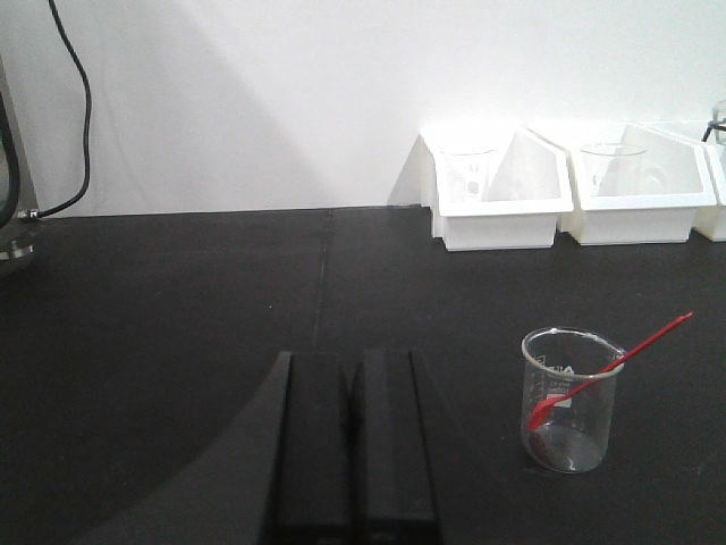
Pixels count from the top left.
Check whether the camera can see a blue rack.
No

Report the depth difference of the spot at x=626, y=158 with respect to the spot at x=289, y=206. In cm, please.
-18.6

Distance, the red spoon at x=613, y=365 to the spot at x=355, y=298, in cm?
28.5

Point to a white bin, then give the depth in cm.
x=717, y=207, 65.6 cm

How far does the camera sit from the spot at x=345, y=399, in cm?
10.0

